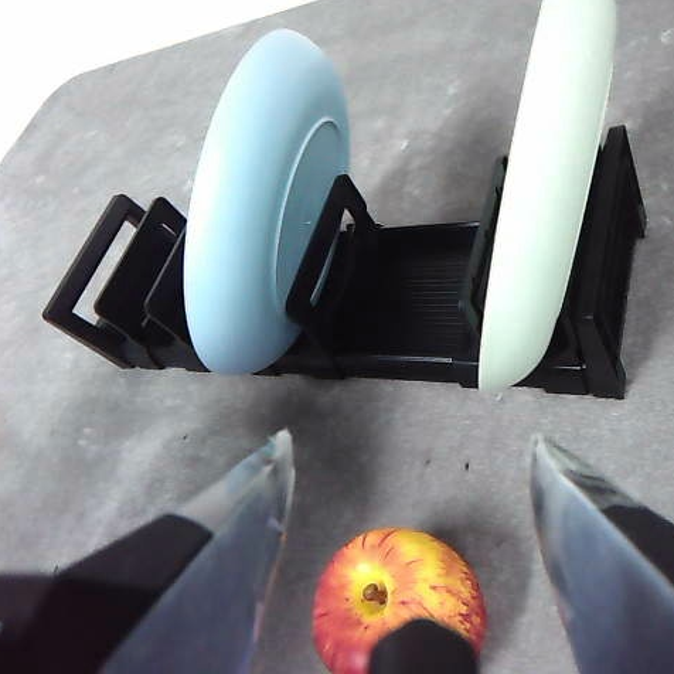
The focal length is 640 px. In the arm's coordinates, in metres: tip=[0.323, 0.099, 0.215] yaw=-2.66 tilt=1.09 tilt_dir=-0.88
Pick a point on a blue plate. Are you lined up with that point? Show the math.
Blue plate: at (276, 149)
Spot straight below the gripper: (582, 662)
Error right in the picture ≈ -0.080 m
Error up in the picture ≈ 0.190 m
Picture right, in the arm's axes = (cos(yaw), sin(yaw)) = (cos(-2.66), sin(-2.66)) = (-0.886, -0.463)
Picture up, in the arm's axes = (-sin(yaw), cos(yaw)) = (0.463, -0.886)
Move = error right × picture right + error up × picture up = -0.080 × (-0.886, -0.463) + 0.190 × (0.463, -0.886) = (0.159, -0.131) m
Goal = tip + move = (0.323, 0.099) + (0.159, -0.131) = (0.482, -0.032) m
Distance to move = √(0.159² + (-0.131)²) = 0.206 m
Lined up (within 0.02 m)? 0.206 ≥ 0.02, so no
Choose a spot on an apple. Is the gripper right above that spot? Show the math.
Apple: at (390, 578)
Spot straight below the gripper: (582, 662)
Error right in the picture ≈ -0.065 m
Error up in the picture ≈ 0.025 m
Picture right, in the arm's axes = (cos(yaw), sin(yaw)) = (cos(-2.66), sin(-2.66)) = (-0.886, -0.463)
Picture up, in the arm's axes = (-sin(yaw), cos(yaw)) = (0.463, -0.886)
Move = error right × picture right + error up × picture up = -0.065 × (-0.886, -0.463) + 0.025 × (0.463, -0.886) = (0.069, 0.008) m
Goal = tip + move = (0.323, 0.099) + (0.069, 0.008) = (0.392, 0.107) m
Distance to move = √(0.069² + 0.008²) = 0.069 m
Lined up (within 0.02 m)? 0.069 ≥ 0.02, so no
